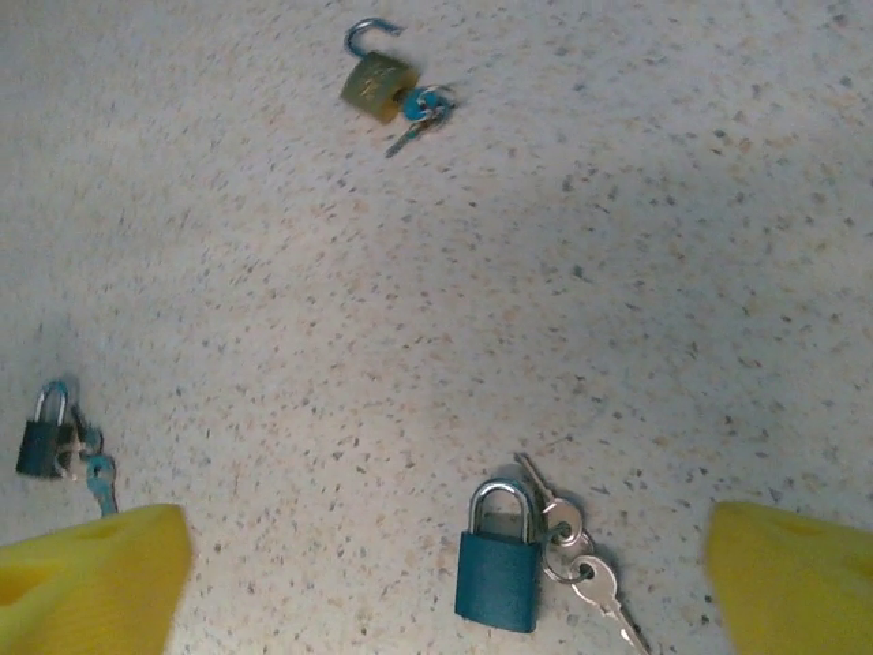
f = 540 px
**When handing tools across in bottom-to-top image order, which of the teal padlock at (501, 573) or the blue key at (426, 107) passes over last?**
the blue key

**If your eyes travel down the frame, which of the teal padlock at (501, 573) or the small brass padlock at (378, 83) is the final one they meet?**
the teal padlock

